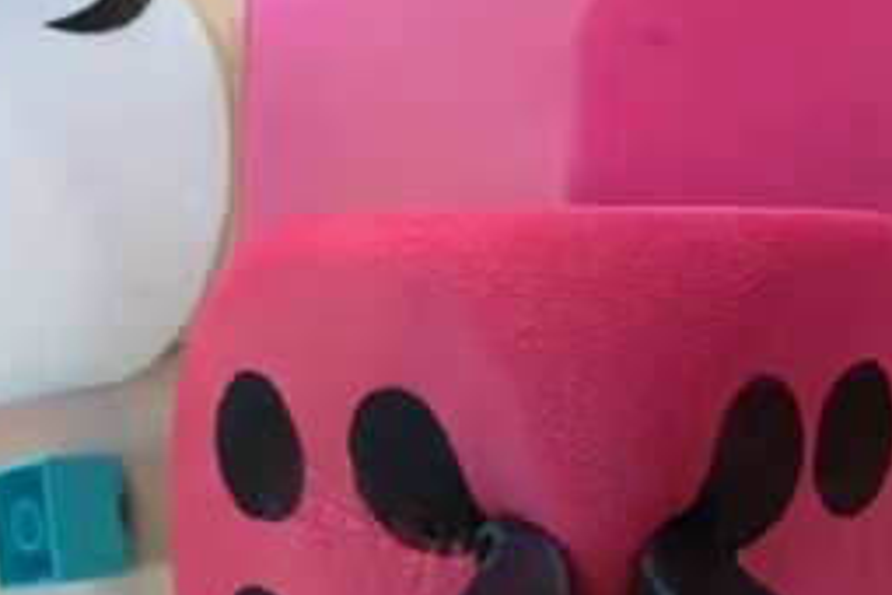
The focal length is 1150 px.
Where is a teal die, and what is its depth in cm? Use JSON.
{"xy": [61, 512], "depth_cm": 28.4}
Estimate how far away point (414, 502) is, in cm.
11.2
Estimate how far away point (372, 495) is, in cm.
11.6
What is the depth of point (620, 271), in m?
0.10
